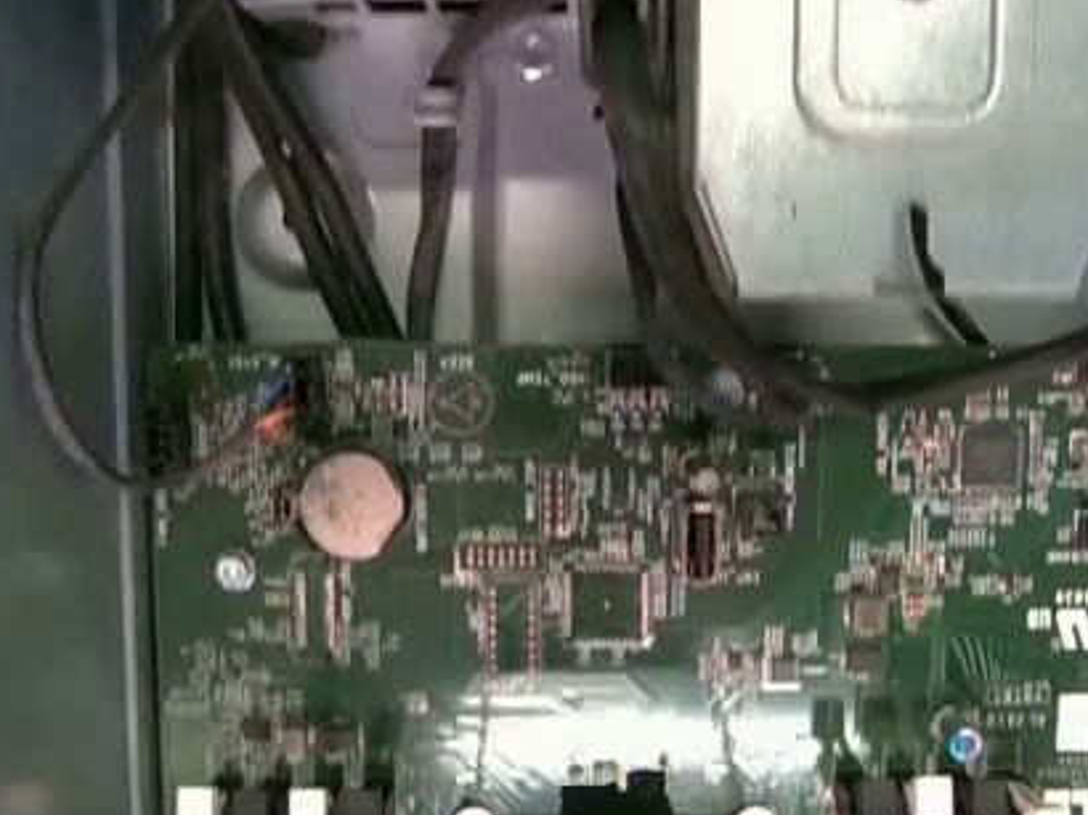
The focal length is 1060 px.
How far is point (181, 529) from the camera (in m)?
0.205
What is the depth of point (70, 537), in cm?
17.7
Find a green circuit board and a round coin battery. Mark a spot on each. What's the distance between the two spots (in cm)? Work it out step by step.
Green circuit board: pixel (590, 542), depth ≈ 20.5 cm
Round coin battery: pixel (354, 503), depth ≈ 19.8 cm
Offset in the image plane ≈ 4.5 cm
Depth offset = 20.5 - 19.8 = 0.7 cm
Total distance = √(offset in the image plane² + depth offset²) = √(4.5² + 0.7²) = 4.6 cm
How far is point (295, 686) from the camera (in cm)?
20.7
